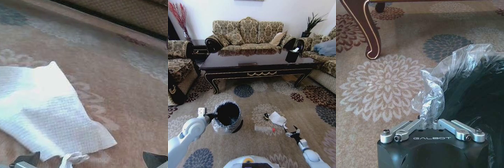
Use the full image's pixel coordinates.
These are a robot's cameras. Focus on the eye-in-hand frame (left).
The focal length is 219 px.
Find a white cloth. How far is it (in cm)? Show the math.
Location: (40, 110)
Opposite edges: (11, 135), (73, 87)
Size in the image = √((73 − 11)² + (135 − 87)²) = 78 px
Physical size ≈ 11.2 cm
Depth = focal length × physical size ÷ size in the image = 219 × 11.2 ÷ 78 = 31.4 cm
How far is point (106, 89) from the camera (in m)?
0.533
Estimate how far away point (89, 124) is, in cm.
31.1
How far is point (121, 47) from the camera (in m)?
1.049
